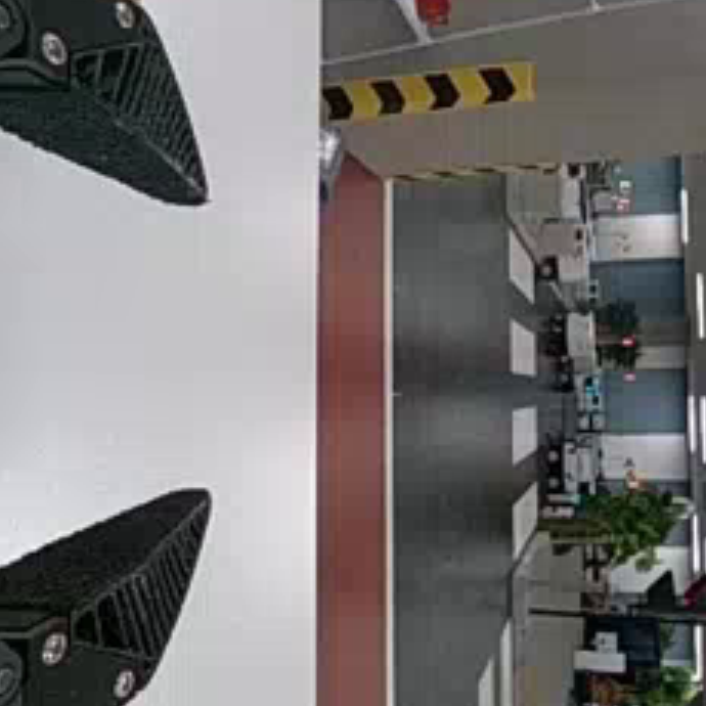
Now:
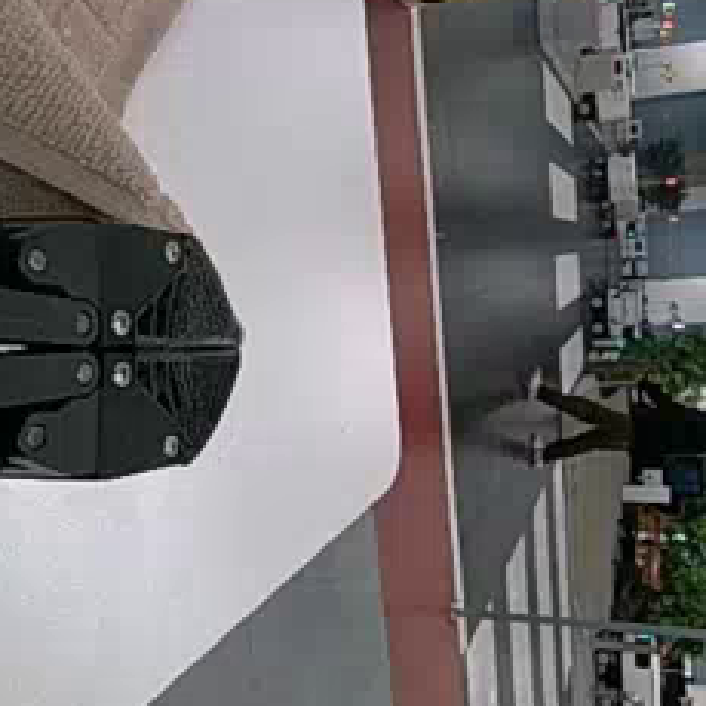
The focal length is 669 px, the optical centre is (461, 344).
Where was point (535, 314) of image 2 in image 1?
[488, 466]
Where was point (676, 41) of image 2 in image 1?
[632, 213]
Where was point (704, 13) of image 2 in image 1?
[657, 193]
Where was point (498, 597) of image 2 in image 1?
out of view
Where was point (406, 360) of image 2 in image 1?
[352, 521]
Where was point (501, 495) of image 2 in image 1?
[446, 665]
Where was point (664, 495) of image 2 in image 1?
[618, 663]
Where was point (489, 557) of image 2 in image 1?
out of view
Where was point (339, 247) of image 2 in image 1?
[262, 515]
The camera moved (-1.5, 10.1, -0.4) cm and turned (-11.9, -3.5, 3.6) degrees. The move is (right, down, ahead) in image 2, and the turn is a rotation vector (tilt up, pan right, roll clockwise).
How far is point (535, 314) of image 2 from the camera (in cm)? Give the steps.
In image 1: (488, 466)
Lens distortion: small
With the camera's turn undone = (488, 466) rotated by (11.9, 3.5, -3.6) degrees = (532, 323)
Disparity in y = 323 - 314 = 9 px, too small to triangulate
Depth by eye: about 566.7 cm
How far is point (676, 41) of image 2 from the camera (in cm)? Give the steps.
In image 1: (632, 213)
Lens distortion: small
With the camera's turn undone = (632, 213) rotated by (11.9, 3.5, -3.6) degrees = (676, 43)
Disparity in y = 43 - 41 = 2 px, too small to triangulate
Depth by eye: about 1119.4 cm
